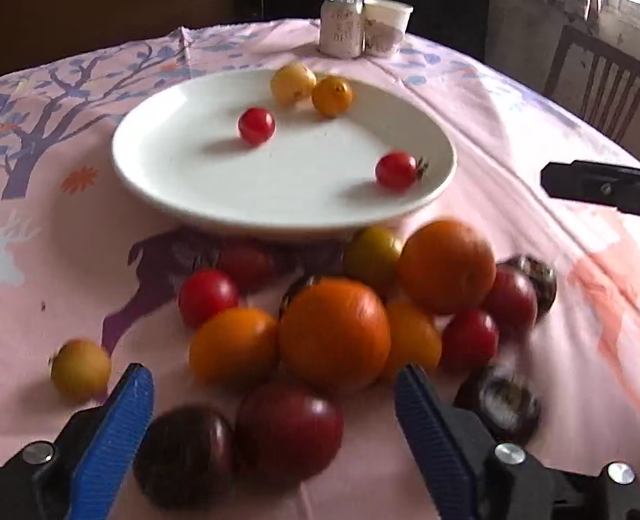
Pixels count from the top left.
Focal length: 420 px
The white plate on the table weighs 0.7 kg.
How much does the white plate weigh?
0.7 kg
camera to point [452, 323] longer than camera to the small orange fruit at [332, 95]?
no
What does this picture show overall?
A robot gripper is over a table with a pink patterned cloth, where assorted small fruits lie in front of a white plate that also holds a few.
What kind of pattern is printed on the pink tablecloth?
It is printed with trees and animal silhouettes.
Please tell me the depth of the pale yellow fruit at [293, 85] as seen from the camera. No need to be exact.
14 inches
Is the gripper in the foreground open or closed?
The gripper is open, with its two blue-padded fingers apart.
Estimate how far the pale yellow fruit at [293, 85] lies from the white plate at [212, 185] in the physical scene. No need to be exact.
6 inches
